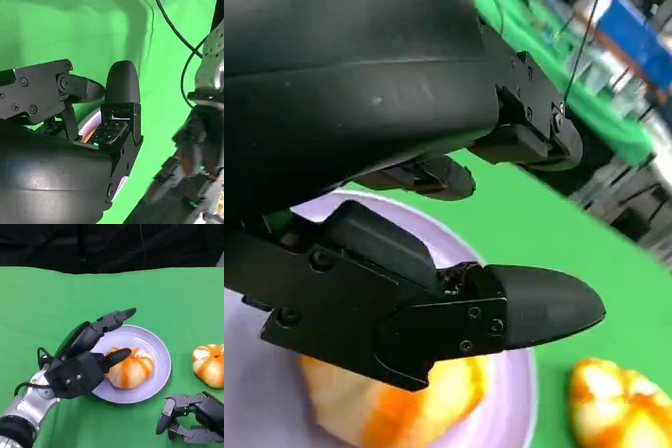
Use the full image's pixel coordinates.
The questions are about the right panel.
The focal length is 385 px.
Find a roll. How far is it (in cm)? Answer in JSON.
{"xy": [389, 413], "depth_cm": 15.9}
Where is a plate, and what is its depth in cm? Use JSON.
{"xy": [506, 413], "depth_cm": 23.4}
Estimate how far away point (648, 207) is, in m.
3.036
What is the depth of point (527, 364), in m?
0.256
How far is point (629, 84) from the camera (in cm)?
92.0
